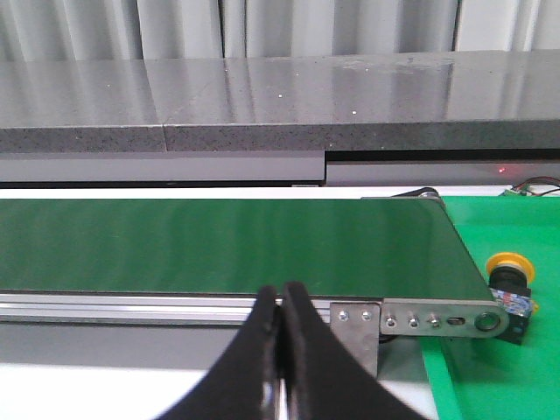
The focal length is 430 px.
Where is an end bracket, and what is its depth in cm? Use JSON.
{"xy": [420, 321], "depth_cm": 28.8}
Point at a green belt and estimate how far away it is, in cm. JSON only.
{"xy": [228, 246], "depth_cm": 35.8}
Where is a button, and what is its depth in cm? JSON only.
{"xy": [509, 290], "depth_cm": 35.2}
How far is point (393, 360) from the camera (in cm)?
33.3
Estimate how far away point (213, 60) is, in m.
1.05
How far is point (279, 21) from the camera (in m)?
1.11
